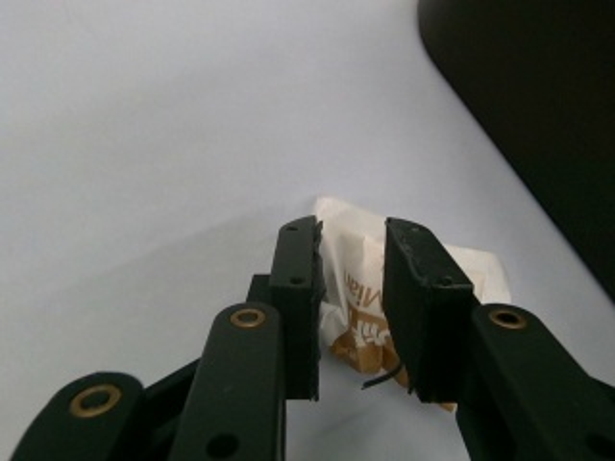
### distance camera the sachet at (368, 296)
around 97 mm

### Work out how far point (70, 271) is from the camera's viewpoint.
around 116 mm

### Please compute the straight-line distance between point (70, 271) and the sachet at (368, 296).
around 82 mm

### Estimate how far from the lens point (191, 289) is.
around 118 mm

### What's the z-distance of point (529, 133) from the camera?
around 125 mm

